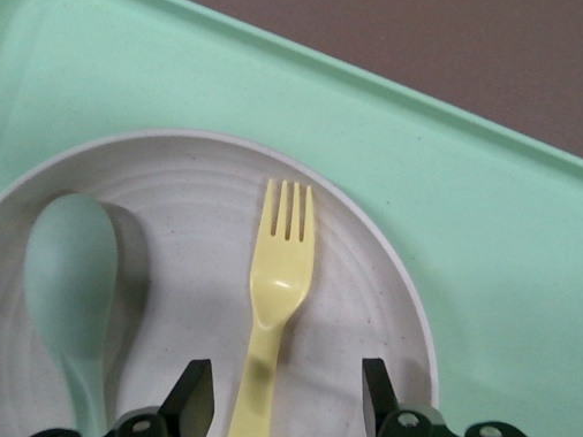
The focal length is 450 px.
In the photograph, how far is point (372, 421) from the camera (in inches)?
5.01

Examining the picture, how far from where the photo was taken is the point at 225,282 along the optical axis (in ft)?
0.625

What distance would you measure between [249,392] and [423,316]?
0.076 metres

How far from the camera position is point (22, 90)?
19.8 cm

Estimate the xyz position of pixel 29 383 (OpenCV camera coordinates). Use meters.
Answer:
(-0.111, 0.070, 0.194)

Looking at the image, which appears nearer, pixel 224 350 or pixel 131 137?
pixel 131 137

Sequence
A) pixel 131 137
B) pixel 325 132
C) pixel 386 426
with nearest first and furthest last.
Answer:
pixel 386 426, pixel 131 137, pixel 325 132

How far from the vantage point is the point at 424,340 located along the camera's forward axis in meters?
0.165

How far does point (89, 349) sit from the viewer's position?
0.176m

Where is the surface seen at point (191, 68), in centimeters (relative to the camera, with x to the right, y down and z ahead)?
(-4.2, -6.4, 19.2)

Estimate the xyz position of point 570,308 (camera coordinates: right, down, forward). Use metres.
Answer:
(0.118, 0.038, 0.181)

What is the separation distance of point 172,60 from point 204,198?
0.202 feet

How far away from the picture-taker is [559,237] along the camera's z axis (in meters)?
0.180

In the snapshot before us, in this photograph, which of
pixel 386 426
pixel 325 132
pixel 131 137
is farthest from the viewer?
pixel 325 132

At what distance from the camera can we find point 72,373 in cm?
17.9

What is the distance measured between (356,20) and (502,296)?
0.434ft

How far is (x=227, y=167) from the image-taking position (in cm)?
17.8

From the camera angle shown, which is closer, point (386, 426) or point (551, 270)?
point (386, 426)

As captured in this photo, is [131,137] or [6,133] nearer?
[131,137]

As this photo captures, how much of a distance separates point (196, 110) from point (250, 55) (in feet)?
0.108

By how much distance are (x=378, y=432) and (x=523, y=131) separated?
136 mm

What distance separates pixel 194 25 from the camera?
19.1cm
